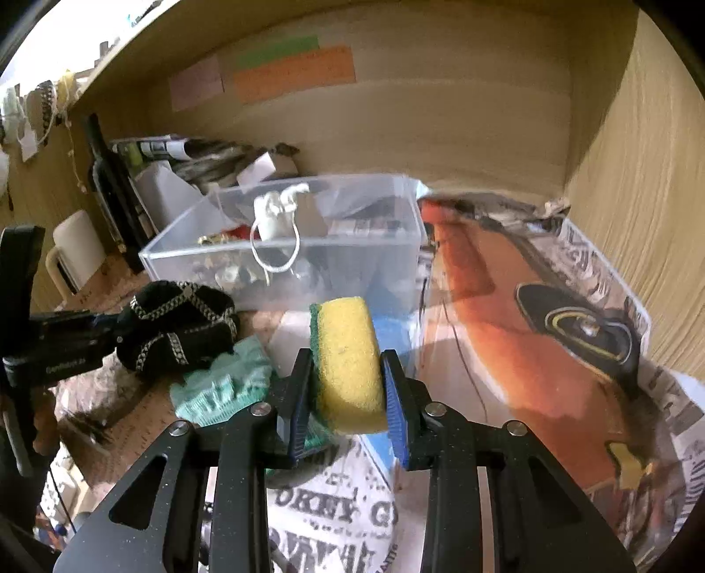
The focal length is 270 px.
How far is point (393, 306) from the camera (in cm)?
21.3
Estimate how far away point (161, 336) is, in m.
0.172
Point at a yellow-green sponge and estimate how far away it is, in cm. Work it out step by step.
Pixel: (343, 343)
Edge pixels: (317, 369), (379, 363)
Size in the image = √((379 − 317)² + (369 − 363)²) = 62 px
Real size ≈ 2.4 cm
Distance = focal length × real size ÷ size in the image = 270 × 2.4 ÷ 62 = 10.5 cm
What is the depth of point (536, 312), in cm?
19.3
